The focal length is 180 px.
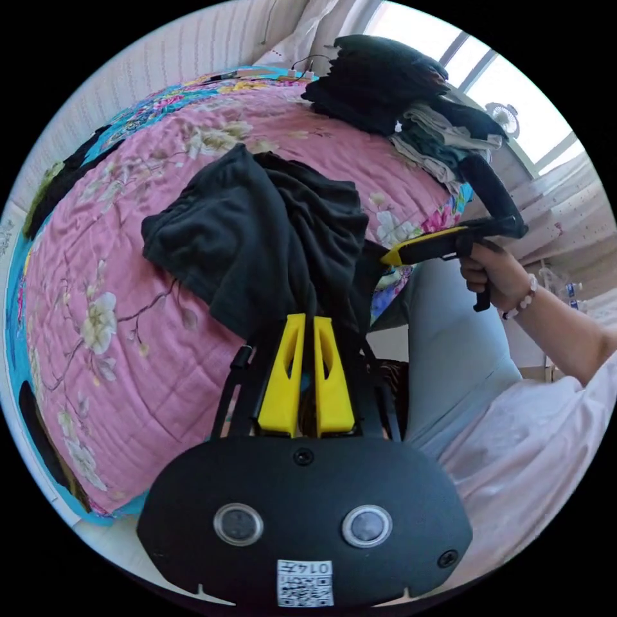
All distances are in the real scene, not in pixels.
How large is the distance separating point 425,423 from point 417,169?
0.58m

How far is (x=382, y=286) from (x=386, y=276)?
1.9 centimetres

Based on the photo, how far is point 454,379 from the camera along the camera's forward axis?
20.2 cm

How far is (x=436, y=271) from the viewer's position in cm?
29.1

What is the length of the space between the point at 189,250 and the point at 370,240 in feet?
0.82

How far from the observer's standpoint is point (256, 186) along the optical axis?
181 mm

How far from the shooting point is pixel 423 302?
307 millimetres

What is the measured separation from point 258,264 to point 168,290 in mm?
119

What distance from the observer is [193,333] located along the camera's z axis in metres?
0.17

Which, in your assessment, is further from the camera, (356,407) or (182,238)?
(182,238)

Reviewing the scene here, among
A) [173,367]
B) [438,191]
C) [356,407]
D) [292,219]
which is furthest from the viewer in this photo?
[438,191]

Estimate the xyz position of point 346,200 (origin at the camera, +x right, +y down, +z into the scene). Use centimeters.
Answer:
(5.3, -17.2, 24.0)

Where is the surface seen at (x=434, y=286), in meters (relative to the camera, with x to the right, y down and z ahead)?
(0.229, -0.051, 0.289)

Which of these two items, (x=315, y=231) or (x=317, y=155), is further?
(x=317, y=155)

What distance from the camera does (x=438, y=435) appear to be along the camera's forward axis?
0.591 feet

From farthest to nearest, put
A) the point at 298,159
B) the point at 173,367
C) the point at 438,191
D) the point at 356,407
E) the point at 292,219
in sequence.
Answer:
1. the point at 438,191
2. the point at 298,159
3. the point at 292,219
4. the point at 173,367
5. the point at 356,407

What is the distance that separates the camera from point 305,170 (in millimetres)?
235

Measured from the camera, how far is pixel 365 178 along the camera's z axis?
0.28 m

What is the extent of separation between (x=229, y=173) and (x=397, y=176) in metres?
0.35

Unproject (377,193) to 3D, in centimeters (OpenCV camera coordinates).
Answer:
(12.2, -22.1, 27.6)

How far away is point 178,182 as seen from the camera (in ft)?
0.67

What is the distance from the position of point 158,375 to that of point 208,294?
0.12 m
